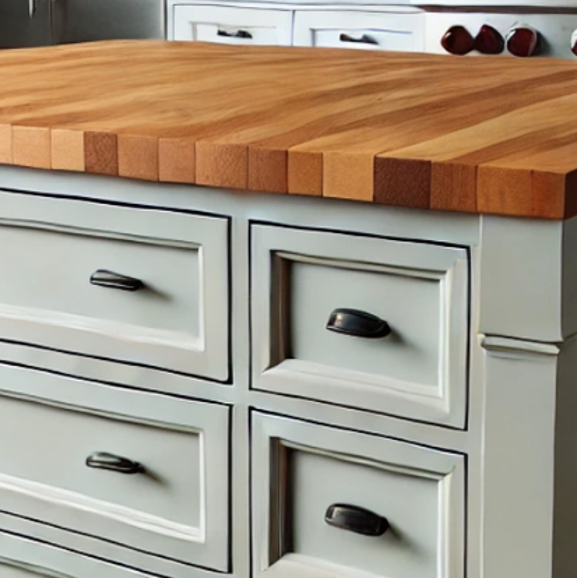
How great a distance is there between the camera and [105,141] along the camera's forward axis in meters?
1.62

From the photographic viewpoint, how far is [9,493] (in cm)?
185

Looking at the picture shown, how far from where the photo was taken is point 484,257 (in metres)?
1.42

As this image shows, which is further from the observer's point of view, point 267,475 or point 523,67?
point 523,67

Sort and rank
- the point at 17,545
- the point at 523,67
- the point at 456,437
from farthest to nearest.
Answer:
the point at 523,67
the point at 17,545
the point at 456,437

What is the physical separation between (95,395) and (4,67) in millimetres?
739

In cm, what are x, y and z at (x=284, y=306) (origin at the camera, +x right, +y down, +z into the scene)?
(0, 2, 159)

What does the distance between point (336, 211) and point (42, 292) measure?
0.43 m

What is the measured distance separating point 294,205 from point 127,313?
273mm

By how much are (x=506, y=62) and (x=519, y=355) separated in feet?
3.38

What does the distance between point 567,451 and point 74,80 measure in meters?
0.97

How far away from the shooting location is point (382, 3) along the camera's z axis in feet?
13.9

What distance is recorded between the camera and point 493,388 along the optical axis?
145 cm

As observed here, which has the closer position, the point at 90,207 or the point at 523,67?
the point at 90,207

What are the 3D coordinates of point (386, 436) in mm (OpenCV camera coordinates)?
(101, 153, 1547)

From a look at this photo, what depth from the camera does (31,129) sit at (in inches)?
65.9

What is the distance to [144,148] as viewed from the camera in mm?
1598

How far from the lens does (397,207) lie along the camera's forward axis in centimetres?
147

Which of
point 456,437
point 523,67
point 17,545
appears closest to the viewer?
point 456,437

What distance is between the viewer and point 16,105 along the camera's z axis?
184 cm

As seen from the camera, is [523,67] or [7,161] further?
[523,67]

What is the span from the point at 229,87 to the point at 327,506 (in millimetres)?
653

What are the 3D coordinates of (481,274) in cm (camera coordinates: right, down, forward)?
(18, -1, 143)
